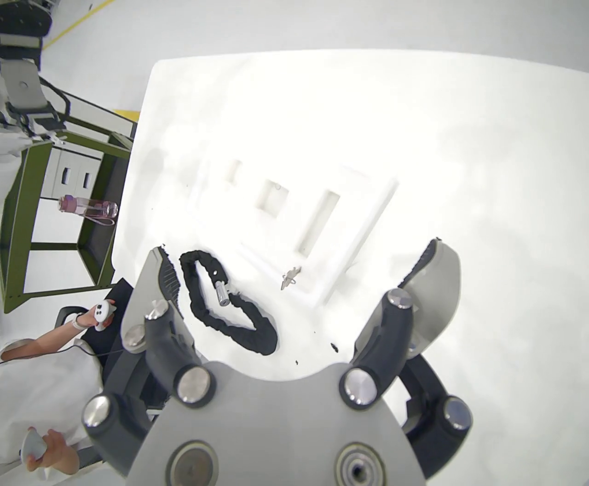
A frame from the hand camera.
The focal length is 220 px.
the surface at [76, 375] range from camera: 0.612 meters.
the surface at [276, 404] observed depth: 0.054 meters.
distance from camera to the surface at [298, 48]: 1.005 meters.
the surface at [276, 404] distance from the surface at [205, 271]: 0.427 meters.
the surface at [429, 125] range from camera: 0.258 meters.
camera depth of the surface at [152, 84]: 0.546 meters.
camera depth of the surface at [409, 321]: 0.073 meters.
